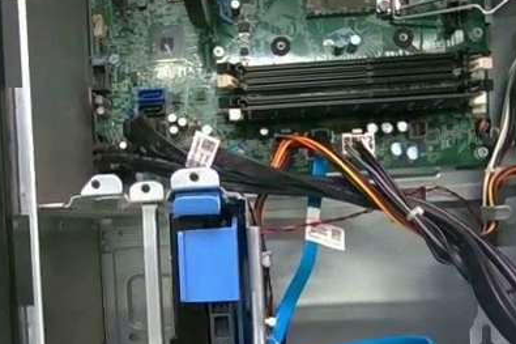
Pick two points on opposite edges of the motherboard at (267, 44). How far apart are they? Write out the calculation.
True size ≈ 24.7 cm
Endpoints: (92, 44), (487, 44)
Size in the image = 487 − 92 = 395 px
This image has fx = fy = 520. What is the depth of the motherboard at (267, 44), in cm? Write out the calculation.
Depth = focal length × true size ÷ size in the image = 520 × 24.7 ÷ 395 = 32.5 cm
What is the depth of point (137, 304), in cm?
34.9
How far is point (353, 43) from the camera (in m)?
0.32
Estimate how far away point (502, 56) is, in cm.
32.3
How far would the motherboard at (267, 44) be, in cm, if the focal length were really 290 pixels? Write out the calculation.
Depth = focal length × true size ÷ size in the image = 290 × 24.7 ÷ 395 = 18.1 cm
